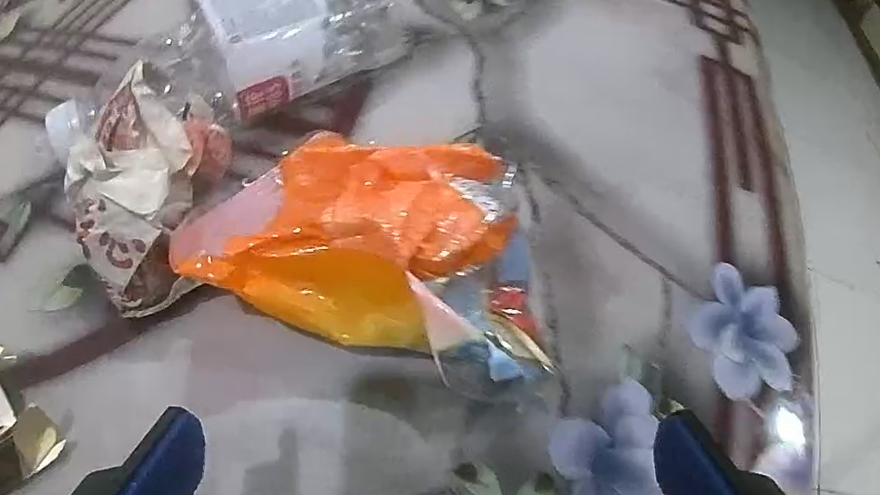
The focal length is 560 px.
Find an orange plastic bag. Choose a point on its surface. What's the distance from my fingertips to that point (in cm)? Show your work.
Where the fingertips would meet: pixel (433, 415), depth ≈ 12.9 cm
Orange plastic bag: pixel (364, 216), depth ≈ 16.0 cm
Ahead = object depth − fingertip depth = 16.0 − 12.9 = 3.1 cm
Right of the fingertips ≈ -2.0 cm
Down from the fingertips ≈ -4.9 cm
Straight-line distance = √(ahead² + right² + down²) = √(3.1² + (-2.0)² + (-4.9)²) = 6.1 cm
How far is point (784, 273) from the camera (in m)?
0.234
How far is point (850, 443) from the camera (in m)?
0.960
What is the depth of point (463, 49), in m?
0.300
